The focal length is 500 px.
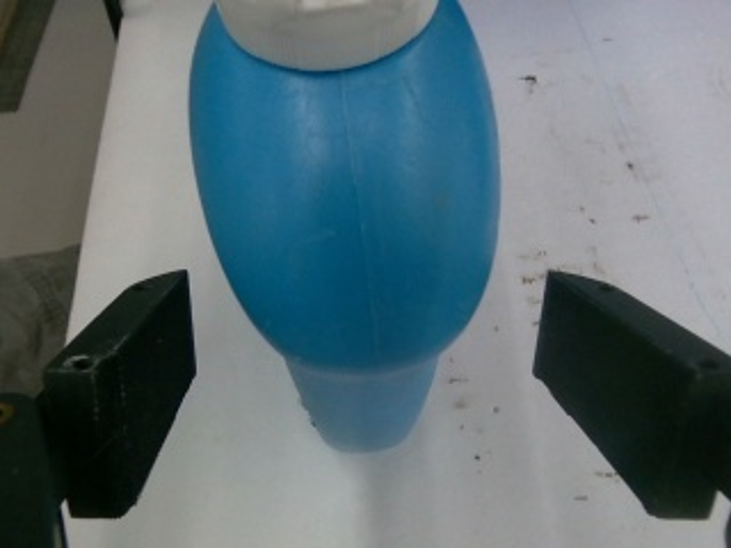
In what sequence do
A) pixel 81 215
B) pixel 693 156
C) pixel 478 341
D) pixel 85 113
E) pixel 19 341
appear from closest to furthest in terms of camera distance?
1. pixel 478 341
2. pixel 693 156
3. pixel 19 341
4. pixel 81 215
5. pixel 85 113

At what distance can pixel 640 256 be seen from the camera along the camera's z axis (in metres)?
0.251

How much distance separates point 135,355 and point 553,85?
29.4 centimetres

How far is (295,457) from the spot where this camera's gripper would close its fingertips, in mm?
124

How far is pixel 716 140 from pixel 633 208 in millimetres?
66

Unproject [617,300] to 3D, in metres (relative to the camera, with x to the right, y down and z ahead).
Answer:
(0.043, 0.005, 0.090)

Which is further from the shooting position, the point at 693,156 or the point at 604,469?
the point at 693,156

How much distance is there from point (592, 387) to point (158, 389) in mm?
73

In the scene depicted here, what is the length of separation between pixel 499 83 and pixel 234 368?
221 mm

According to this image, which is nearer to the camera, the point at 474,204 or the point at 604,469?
the point at 474,204

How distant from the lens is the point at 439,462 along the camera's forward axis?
210 millimetres

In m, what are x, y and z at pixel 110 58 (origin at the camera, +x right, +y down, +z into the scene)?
(-0.675, -0.573, 1.251)

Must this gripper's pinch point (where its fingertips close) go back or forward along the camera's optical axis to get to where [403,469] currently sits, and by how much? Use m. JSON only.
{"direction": "forward", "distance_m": 0.096}

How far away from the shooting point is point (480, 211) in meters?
0.084

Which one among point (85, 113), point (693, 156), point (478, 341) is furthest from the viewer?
point (85, 113)

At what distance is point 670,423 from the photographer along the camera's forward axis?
0.073 meters

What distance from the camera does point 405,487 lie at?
206 mm

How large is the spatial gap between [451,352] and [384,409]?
0.091 meters

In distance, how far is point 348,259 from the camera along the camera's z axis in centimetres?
7.7

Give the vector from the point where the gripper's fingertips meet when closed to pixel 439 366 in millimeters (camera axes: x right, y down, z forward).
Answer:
(35, 35, 114)

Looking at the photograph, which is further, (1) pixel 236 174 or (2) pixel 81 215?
(2) pixel 81 215

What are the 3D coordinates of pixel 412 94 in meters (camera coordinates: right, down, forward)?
(0.006, -0.025, 0.071)

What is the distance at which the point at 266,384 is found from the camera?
0.731 ft

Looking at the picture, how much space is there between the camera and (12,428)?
57 millimetres

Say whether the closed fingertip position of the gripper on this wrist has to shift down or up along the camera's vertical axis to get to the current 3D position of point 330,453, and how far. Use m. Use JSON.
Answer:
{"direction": "down", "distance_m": 0.070}

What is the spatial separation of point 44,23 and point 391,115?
168.5 centimetres

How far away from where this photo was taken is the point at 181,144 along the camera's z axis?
282 mm
